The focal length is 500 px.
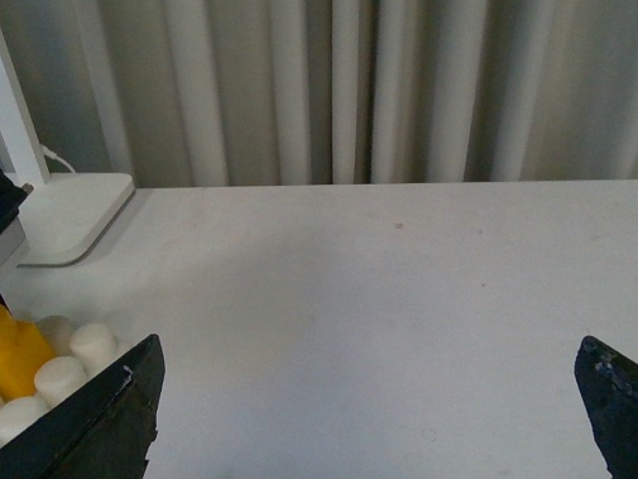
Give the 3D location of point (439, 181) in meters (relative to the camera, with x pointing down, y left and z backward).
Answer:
(-0.070, -0.145, -0.606)

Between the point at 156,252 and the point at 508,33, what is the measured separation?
429mm

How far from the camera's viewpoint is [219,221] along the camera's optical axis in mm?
515

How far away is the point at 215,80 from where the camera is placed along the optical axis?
556 millimetres

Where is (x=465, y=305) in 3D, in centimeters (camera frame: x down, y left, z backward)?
(5.2, -11.6, -39.8)

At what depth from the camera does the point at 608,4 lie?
0.541m

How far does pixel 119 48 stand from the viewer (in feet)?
1.814

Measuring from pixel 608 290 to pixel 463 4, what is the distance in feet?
0.998

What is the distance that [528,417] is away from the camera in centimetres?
30.5

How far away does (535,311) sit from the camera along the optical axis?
0.391 meters

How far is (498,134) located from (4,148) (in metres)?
0.558

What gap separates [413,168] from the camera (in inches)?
24.74

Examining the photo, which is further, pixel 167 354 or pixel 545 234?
pixel 545 234

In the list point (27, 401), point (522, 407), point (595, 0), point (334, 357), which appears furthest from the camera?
point (595, 0)

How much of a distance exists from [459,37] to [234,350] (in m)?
0.387

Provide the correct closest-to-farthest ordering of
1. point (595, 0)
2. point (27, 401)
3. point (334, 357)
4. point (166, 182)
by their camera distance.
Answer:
point (27, 401)
point (334, 357)
point (595, 0)
point (166, 182)

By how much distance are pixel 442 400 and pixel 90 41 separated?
49.6cm

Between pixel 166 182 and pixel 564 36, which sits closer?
pixel 564 36

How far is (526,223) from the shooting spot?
51.0cm

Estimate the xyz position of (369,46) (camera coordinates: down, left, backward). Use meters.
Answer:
(-0.209, -0.055, -0.542)

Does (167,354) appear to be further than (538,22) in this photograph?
No

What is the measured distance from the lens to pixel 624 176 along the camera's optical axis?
0.609 m

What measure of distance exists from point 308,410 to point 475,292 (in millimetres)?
179
